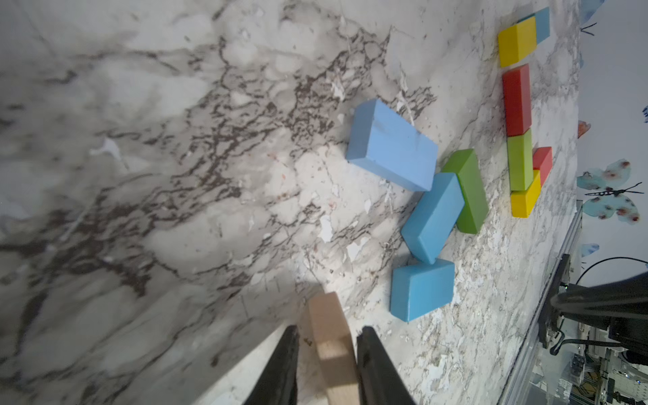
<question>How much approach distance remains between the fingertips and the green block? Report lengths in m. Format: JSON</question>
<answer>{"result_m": 0.098}</answer>
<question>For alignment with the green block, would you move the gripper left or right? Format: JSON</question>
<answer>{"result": "right"}</answer>
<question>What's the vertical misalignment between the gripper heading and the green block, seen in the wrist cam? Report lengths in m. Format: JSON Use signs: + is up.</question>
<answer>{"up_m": 0.019}</answer>
